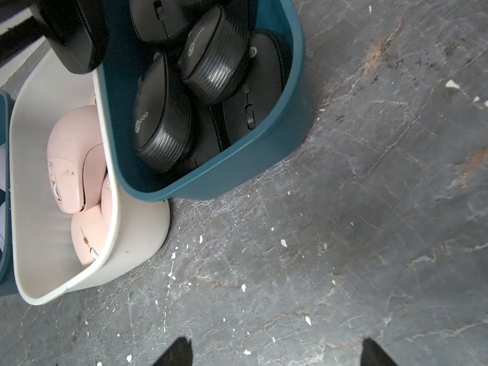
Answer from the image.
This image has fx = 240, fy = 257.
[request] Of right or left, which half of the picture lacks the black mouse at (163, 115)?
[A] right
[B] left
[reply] A
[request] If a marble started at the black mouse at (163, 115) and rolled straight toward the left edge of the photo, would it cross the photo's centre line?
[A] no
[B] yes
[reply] A
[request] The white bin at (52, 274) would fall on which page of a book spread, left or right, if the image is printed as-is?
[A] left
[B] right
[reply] A
